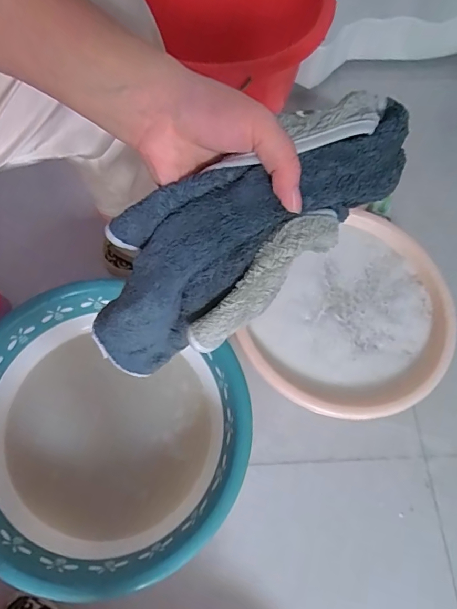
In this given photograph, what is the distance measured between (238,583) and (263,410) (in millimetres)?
237

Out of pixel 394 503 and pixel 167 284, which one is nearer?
pixel 167 284

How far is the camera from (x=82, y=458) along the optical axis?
567 mm

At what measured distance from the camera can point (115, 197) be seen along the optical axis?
492mm

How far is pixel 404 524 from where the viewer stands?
0.615m

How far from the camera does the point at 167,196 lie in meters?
0.263

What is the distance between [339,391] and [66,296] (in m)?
0.394

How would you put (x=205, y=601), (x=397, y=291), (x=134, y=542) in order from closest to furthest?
(x=134, y=542), (x=205, y=601), (x=397, y=291)

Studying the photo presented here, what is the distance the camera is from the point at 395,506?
624 mm

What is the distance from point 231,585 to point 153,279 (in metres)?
0.510

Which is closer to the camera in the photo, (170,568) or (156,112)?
(156,112)

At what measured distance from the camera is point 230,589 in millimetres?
585

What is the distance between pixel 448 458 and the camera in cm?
66.4

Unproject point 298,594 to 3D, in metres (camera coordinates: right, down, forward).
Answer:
(0.094, 0.402, 0.588)

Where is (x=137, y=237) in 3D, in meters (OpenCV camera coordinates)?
(-0.068, -0.050, 0.304)

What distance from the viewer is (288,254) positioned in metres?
0.262

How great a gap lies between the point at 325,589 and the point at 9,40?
71.0 centimetres

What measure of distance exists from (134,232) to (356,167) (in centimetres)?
15.7

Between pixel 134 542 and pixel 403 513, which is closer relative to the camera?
pixel 134 542

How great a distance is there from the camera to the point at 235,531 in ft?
1.964

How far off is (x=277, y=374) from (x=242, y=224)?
0.346m

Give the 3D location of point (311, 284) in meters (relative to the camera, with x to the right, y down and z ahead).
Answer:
(0.121, -0.030, 0.642)

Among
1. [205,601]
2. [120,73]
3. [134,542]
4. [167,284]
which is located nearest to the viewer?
[120,73]
